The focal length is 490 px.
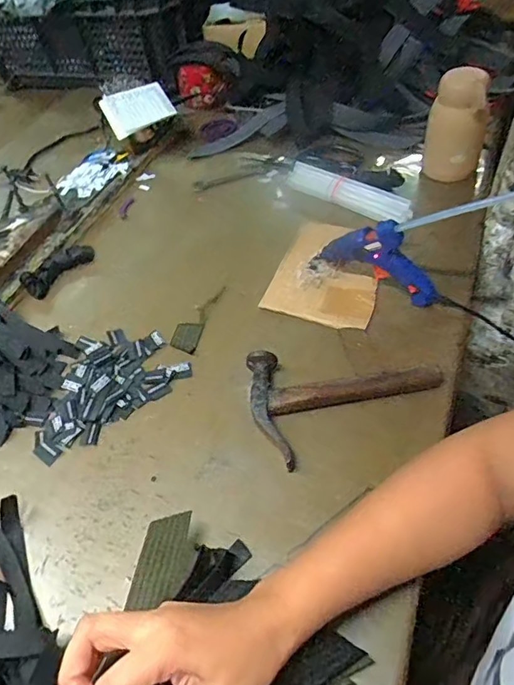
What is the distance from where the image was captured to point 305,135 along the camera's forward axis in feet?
2.629

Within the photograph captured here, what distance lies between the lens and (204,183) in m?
0.788

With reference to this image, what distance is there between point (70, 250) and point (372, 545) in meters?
0.540

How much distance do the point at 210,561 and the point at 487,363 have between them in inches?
19.53

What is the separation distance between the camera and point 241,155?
0.820m

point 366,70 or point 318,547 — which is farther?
point 366,70

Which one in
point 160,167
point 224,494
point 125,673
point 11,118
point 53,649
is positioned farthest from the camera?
point 11,118

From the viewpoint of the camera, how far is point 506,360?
69.0 cm

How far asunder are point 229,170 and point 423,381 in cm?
49.9

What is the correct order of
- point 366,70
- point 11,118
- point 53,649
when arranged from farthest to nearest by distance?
point 11,118
point 366,70
point 53,649

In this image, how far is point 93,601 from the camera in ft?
1.321

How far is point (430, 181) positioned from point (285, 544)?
1.814ft

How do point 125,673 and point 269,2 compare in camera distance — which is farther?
point 269,2

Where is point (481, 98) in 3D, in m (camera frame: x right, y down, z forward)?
(0.288, -0.313, 0.621)

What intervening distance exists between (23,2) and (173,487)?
3.131ft

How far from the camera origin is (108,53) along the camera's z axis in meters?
0.982

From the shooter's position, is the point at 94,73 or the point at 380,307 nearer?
the point at 380,307

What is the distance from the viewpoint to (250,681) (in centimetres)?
28.9

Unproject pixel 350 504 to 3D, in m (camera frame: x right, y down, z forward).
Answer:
(0.081, 0.141, 0.434)

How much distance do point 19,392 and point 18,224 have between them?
0.971 ft

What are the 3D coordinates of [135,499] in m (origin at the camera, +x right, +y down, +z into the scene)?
(-0.112, 0.144, 0.454)

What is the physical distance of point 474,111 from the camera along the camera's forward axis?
62.3 centimetres

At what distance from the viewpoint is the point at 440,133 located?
0.658 m
